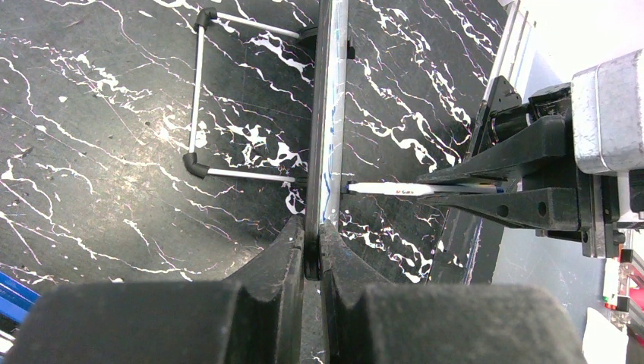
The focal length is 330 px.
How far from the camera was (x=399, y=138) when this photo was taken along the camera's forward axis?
0.418m

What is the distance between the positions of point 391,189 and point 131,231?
209 millimetres

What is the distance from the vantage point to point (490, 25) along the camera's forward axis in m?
0.561

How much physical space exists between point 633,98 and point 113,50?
326 millimetres

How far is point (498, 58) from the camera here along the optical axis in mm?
561

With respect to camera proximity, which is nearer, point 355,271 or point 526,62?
point 355,271

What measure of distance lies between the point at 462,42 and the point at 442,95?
115mm

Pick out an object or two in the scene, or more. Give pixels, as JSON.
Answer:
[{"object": "wire stand", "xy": [199, 91]}]

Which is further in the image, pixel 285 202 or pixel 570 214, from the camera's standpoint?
pixel 285 202

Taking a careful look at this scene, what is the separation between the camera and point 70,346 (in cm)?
3.0

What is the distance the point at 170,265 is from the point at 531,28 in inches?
29.64

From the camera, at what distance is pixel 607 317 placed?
64.5 centimetres

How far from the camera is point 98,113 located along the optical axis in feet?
0.841

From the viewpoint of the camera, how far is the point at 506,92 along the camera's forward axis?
0.534m

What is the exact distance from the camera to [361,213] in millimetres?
373

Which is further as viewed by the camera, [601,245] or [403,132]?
[403,132]

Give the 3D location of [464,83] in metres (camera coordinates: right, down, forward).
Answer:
(0.229, -0.158, 0.503)

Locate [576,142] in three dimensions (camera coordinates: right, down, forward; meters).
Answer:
(0.100, -0.016, 0.124)
